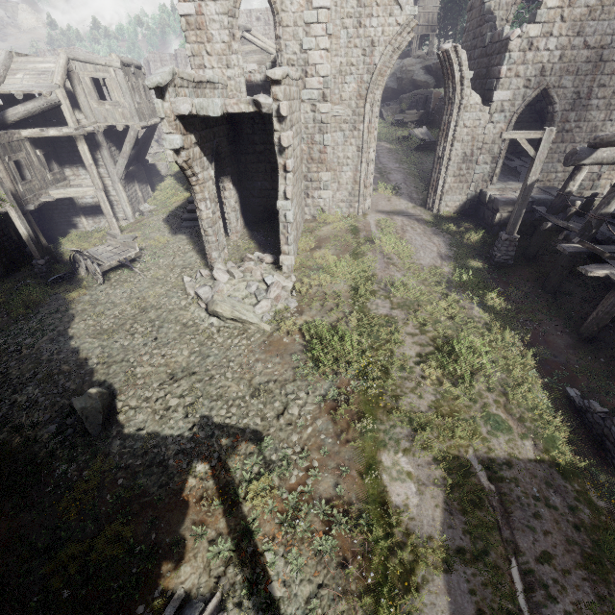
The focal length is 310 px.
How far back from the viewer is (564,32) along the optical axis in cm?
1202

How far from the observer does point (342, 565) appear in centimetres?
550

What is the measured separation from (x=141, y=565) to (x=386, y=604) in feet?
14.3

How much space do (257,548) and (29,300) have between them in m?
13.4

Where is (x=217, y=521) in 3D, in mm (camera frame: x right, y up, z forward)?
(-1783, -4242, 6102)

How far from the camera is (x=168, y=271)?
44.9ft

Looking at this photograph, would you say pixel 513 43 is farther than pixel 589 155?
Yes

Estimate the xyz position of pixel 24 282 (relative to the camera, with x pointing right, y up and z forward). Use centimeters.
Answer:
(-1322, 114, 1437)

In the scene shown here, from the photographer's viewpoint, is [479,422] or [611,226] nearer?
[479,422]

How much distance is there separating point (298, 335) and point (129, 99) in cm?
1642

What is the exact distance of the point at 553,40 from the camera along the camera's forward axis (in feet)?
39.9

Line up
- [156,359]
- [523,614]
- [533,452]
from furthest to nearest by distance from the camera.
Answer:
[156,359], [533,452], [523,614]

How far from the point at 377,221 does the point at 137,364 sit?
40.5 feet

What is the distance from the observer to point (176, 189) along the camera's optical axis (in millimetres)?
24156

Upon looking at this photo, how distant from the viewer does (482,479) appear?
6.42m

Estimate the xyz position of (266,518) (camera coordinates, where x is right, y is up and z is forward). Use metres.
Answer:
(-0.81, -4.19, 6.11)

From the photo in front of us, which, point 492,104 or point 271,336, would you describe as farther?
point 492,104

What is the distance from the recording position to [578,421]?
723 centimetres

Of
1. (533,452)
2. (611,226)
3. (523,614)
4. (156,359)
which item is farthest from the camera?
(611,226)

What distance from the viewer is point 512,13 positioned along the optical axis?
15.8 meters

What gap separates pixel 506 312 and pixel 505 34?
38.6 feet

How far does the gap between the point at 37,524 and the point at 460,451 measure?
9.00 meters

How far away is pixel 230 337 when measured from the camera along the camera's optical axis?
1002 cm
